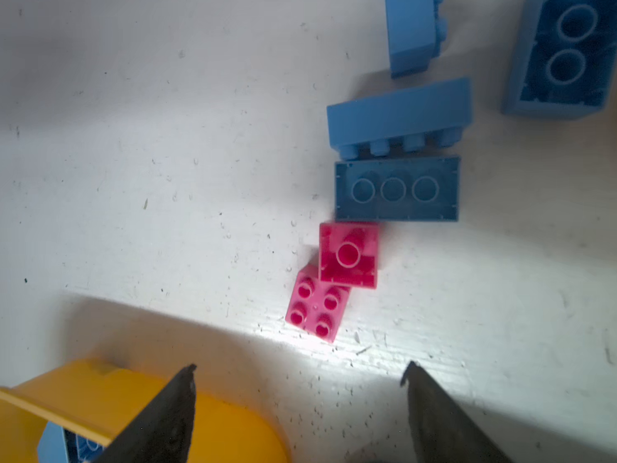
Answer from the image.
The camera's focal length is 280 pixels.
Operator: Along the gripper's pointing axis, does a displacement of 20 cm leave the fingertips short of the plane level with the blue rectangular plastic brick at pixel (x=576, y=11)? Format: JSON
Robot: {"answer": false}
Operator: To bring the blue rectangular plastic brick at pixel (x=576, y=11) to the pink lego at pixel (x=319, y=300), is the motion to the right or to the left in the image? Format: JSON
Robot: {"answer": "left"}
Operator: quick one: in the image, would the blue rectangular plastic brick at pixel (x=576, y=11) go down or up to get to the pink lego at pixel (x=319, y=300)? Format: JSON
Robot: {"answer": "down"}
